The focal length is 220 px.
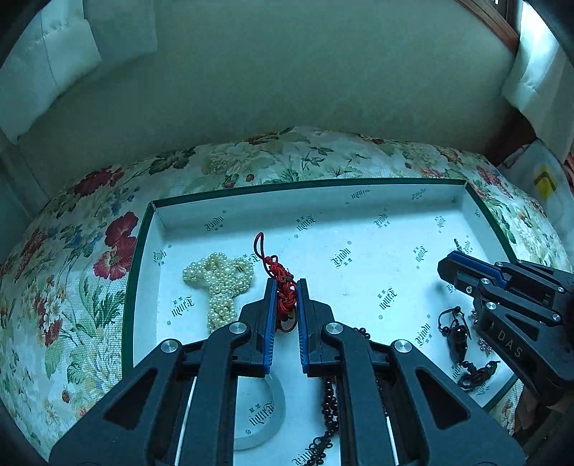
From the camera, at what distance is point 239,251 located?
16.8cm

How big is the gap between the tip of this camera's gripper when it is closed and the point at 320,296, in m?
0.032

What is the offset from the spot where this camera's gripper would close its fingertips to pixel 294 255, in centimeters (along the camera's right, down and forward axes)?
(0.6, -1.6, 3.8)

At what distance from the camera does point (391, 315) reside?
5.51 inches

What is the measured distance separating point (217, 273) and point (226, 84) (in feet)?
0.935

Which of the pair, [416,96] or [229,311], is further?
[416,96]

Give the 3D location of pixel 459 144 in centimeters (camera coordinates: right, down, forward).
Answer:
(46.1, -23.3, 42.4)

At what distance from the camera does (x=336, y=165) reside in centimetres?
24.4

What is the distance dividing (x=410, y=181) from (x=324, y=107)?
0.227 meters

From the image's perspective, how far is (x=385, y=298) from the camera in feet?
0.486

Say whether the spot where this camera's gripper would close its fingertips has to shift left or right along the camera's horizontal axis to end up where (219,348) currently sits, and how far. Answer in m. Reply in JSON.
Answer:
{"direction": "left", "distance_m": 0.023}

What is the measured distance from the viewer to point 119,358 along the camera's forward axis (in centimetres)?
10.8

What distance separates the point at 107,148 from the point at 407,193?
0.455 m

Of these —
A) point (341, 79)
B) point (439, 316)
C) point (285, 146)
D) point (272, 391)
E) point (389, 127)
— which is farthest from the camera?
point (389, 127)

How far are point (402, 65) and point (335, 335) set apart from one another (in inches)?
17.19

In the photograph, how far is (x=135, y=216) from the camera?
0.209 metres

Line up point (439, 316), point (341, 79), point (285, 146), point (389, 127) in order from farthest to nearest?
point (389, 127) > point (341, 79) > point (285, 146) > point (439, 316)

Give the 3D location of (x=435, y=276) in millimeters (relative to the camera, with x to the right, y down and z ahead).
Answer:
(130, 40, 158)

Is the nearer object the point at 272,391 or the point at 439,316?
the point at 272,391

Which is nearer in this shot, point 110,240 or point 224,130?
point 110,240

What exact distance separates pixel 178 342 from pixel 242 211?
0.123 m

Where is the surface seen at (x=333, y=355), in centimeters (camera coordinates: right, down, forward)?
(1.6, 4.4, 6.8)

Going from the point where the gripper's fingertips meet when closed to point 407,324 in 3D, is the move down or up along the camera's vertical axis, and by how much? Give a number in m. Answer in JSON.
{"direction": "down", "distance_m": 0.034}

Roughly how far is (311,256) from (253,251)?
1.78 inches

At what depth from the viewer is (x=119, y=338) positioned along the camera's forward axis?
11.8 centimetres

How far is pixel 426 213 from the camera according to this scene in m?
0.202

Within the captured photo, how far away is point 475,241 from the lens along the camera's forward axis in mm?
182
